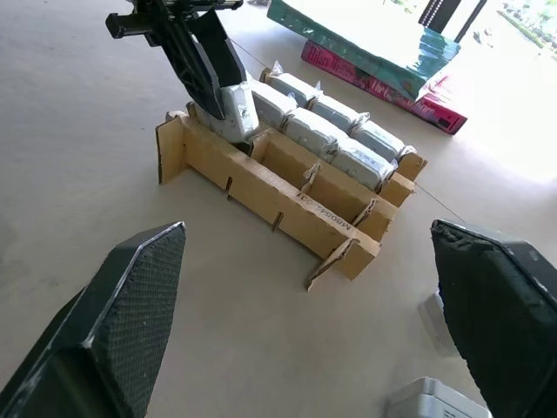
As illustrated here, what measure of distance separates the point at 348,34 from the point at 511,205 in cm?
28.3

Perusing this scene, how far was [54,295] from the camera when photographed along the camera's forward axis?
7.64 inches

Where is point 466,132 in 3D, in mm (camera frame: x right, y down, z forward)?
(270, -105, 477)

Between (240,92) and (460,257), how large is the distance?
20.0 centimetres

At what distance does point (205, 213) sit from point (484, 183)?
0.337 meters

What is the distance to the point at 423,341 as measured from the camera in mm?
242

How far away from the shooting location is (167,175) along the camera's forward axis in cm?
26.3

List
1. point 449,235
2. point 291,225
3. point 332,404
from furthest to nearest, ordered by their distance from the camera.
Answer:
point 291,225, point 332,404, point 449,235

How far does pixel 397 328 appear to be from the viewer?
24.2 centimetres

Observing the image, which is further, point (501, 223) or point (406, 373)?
point (501, 223)

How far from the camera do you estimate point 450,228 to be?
0.298 feet

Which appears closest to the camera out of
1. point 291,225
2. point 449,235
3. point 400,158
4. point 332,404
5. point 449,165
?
point 449,235

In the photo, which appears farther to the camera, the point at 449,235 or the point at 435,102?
the point at 435,102

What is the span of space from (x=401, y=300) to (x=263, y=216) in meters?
0.123

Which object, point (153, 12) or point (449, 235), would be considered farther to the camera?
point (153, 12)

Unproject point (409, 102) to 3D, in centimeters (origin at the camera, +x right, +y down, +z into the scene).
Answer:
(17.9, -13.9, 45.1)

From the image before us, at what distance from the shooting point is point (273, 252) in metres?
0.254

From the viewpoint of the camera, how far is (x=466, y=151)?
17.53 inches

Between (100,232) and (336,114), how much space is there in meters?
0.215

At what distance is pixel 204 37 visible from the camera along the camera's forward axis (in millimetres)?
240

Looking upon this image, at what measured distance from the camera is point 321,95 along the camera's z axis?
0.320 meters

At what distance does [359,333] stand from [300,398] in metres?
0.061

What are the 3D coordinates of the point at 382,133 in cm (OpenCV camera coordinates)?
(9.8, -6.7, 31.1)
